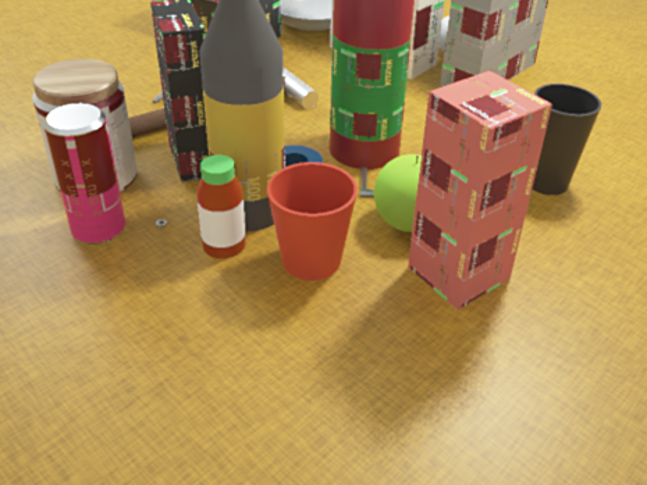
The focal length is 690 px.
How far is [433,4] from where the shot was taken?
0.949m

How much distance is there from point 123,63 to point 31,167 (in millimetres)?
271

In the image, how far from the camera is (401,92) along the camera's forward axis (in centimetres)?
77.0

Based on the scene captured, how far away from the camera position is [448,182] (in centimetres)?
58.5

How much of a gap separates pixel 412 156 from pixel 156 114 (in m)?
0.339

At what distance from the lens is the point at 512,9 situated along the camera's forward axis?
90.6 cm

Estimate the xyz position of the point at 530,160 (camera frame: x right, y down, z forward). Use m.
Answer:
(0.178, -0.070, 0.578)

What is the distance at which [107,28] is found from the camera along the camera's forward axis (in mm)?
1103

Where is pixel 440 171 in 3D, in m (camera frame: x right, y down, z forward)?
(0.101, -0.061, 0.589)

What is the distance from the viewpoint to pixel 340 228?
634mm

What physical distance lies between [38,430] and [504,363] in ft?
1.226

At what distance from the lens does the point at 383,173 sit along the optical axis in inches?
27.75

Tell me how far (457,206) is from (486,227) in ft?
0.107

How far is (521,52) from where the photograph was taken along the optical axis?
0.989 metres
